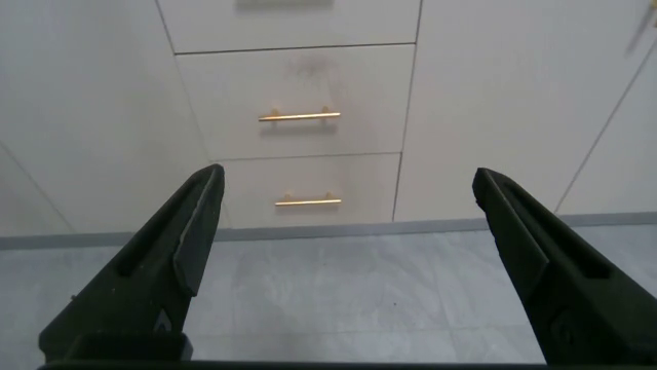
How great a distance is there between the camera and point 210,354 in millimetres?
760

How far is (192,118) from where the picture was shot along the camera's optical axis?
0.646 metres

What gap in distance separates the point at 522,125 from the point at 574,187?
29.5 cm

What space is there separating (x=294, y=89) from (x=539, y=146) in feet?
1.797

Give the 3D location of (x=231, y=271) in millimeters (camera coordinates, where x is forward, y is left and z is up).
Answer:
(903, 259, -235)

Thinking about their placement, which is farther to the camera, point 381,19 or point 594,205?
point 594,205

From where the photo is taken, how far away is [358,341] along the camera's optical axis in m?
0.763

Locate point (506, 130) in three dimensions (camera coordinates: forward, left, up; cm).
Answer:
(69.0, -37.4, 11.5)

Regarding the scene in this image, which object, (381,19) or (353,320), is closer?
(381,19)

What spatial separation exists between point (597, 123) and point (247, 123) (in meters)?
0.729

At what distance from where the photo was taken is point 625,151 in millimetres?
755

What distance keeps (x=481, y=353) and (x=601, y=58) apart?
638mm

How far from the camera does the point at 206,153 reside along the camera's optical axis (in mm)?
707

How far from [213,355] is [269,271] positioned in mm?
232

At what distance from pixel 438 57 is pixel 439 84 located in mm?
54

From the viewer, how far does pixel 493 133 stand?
694 mm

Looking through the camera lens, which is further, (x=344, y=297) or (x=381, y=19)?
(x=344, y=297)

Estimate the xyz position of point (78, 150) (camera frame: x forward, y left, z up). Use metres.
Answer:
(0.706, 0.532, 0.074)

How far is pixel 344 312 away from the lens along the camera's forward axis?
0.806 metres

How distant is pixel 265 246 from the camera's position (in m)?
0.946

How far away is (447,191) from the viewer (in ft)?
2.662
